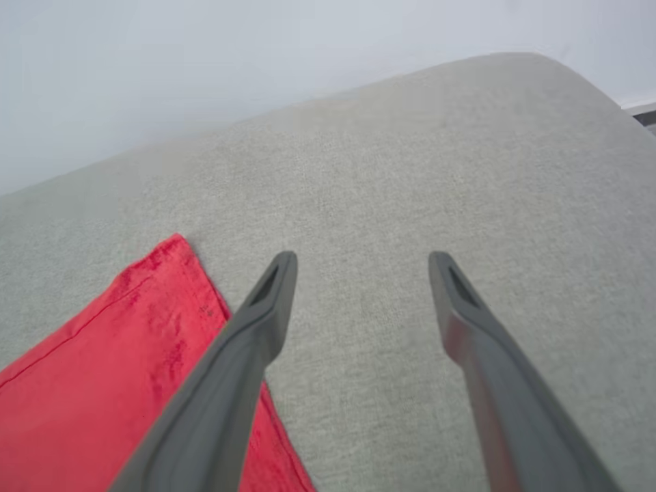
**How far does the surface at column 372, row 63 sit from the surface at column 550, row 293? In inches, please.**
19.4 inches

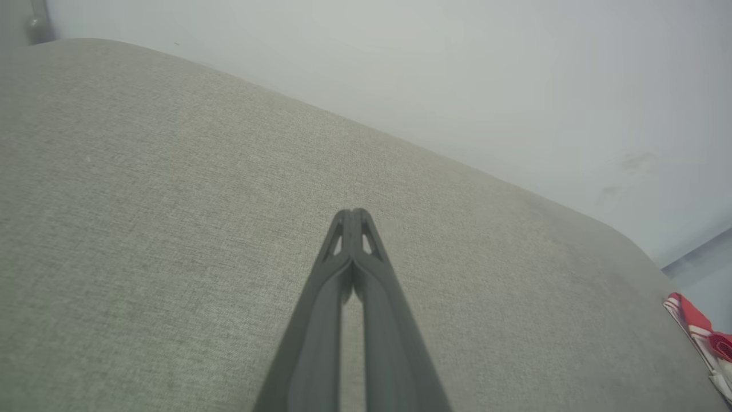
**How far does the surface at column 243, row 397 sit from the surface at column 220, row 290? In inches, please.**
2.5 inches

